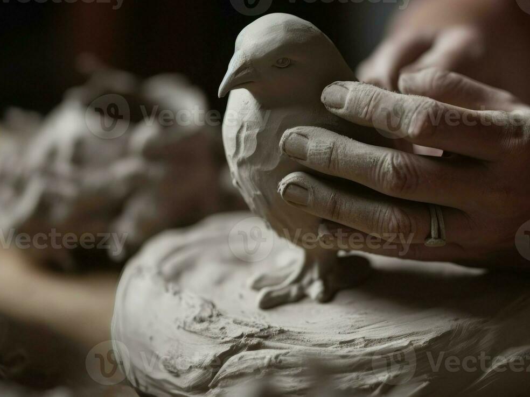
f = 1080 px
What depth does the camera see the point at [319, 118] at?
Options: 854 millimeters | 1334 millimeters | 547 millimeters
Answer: 547 millimeters
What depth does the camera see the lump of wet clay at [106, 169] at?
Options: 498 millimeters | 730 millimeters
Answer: 730 millimeters
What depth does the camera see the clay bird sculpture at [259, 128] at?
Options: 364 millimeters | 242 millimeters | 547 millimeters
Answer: 547 millimeters
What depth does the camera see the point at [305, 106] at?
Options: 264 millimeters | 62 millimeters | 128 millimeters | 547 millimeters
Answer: 547 millimeters
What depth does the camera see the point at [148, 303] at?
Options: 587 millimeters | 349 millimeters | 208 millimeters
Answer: 587 millimeters
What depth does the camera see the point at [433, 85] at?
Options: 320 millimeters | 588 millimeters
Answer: 588 millimeters
